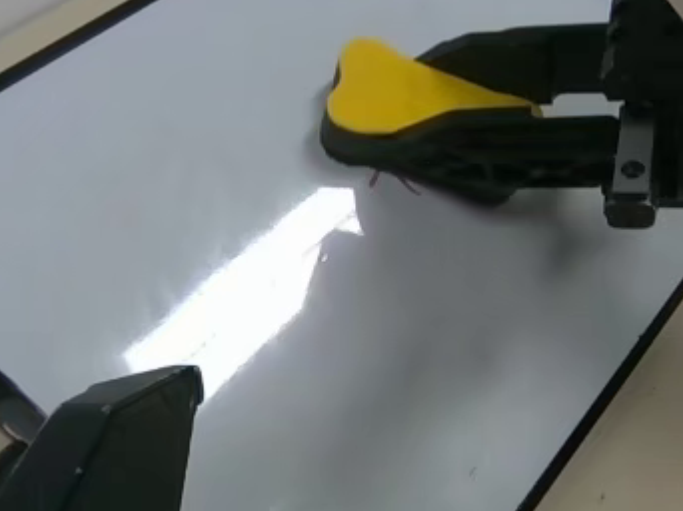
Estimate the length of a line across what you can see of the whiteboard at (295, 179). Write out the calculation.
Actual size ≈ 18.3 cm
Edge pixels: (128, 16), (563, 441)
Apparent size = sqrt((563 - 128)^2 + (441 - 16)^2) = 608 px
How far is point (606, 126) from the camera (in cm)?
22.5
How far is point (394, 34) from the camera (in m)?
0.264
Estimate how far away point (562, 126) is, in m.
0.229
